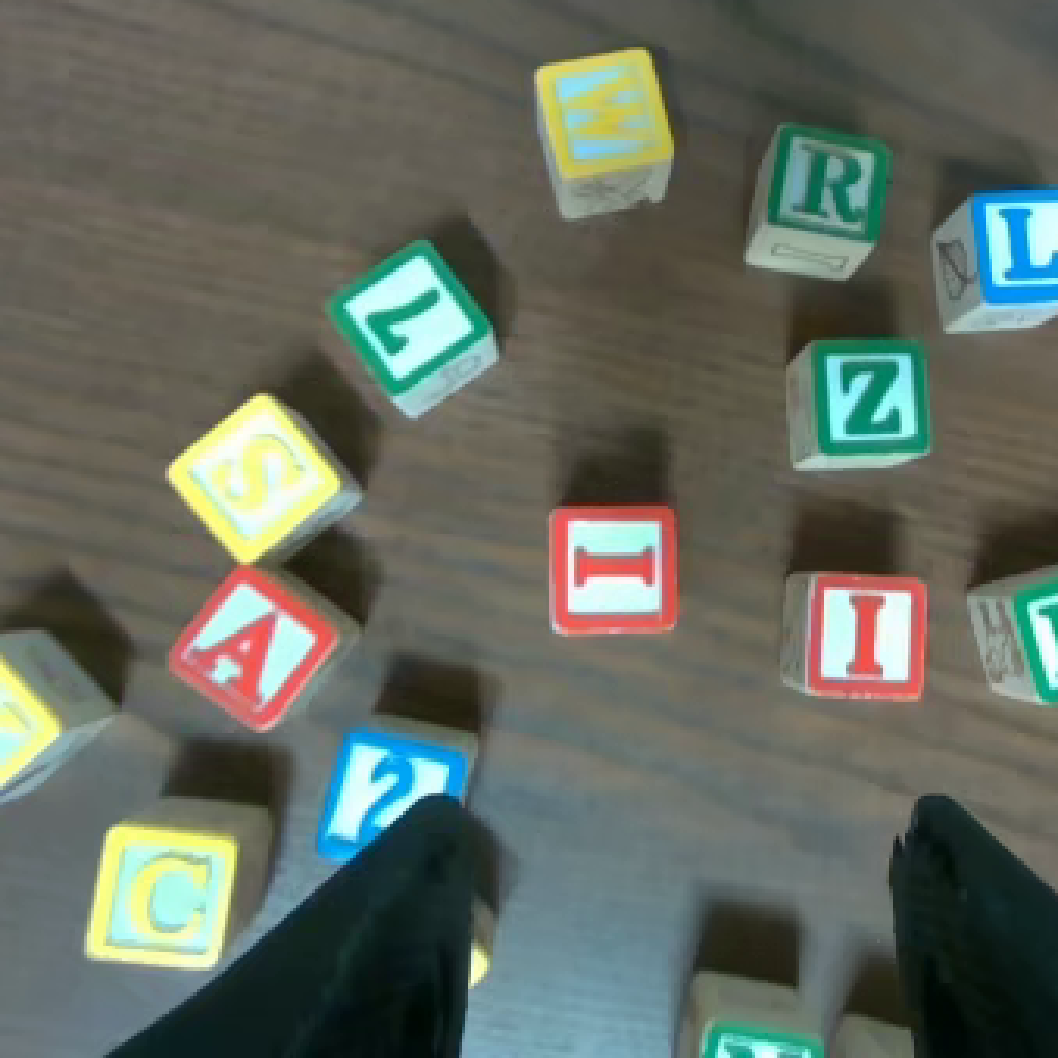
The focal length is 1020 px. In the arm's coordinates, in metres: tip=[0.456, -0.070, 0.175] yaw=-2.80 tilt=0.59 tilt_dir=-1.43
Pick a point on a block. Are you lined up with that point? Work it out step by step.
Block: pixel (4, 710)
Going straight down, the gripper lands at: (582, 700)
Error right in the picture ≈ -0.132 m
Error up in the picture ≈ -0.001 m
Picture right, in the arm's axes = (cos(yaw), sin(yaw)) = (cos(-2.80), sin(-2.80)) = (-0.942, -0.335)
Picture up, in the arm's axes = (-sin(yaw), cos(yaw)) = (0.335, -0.942)
Move = error right · picture right + error up · picture up = -0.132 · (-0.942, -0.335) + (-0.001) · (0.335, -0.942) = (0.124, 0.045) m
Goal = tip + move = (0.456, -0.070) + (0.124, 0.045) = (0.580, -0.025) m
Length of the move = √(0.124² + 0.045²) = 0.132 m
Lined up (within 0.02 m)? 0.132 ≥ 0.02, so no
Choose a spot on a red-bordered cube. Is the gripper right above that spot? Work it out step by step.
Red-bordered cube: pixel (616, 594)
Going straight down, the gripper lands at: (582, 700)
Error right in the picture ≈ 0.007 m
Error up in the picture ≈ 0.027 m
Picture right, in the arm's axes = (cos(yaw), sin(yaw)) = (cos(-2.80), sin(-2.80)) = (-0.942, -0.335)
Picture up, in the arm's axes = (-sin(yaw), cos(yaw)) = (0.335, -0.942)
Move = error right · picture right + error up · picture up = 0.007 · (-0.942, -0.335) + 0.027 · (0.335, -0.942) = (0.002, -0.028) m
Goal = tip + move = (0.456, -0.070) + (0.002, -0.028) = (0.458, -0.098) m
Length of the move = √(0.002² + (-0.028)²) = 0.028 m
Lined up (within 0.02 m)? 0.028 ≥ 0.02, so no
